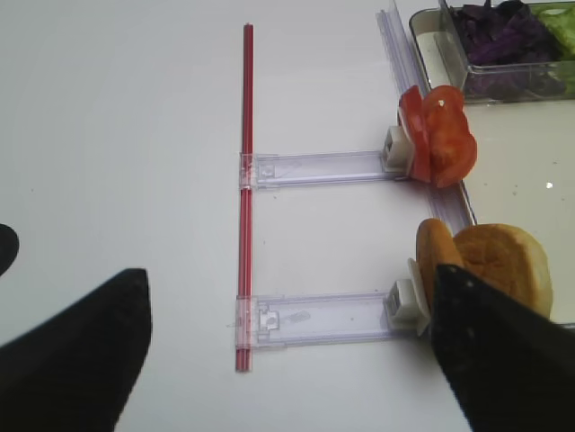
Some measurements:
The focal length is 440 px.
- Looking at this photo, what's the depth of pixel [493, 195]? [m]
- approximately 0.388 m
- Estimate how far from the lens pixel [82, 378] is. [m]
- approximately 0.084 m
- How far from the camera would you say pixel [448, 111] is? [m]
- approximately 0.375 m
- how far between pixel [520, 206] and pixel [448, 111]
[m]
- approximately 0.103 m
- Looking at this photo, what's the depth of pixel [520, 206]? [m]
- approximately 0.380 m
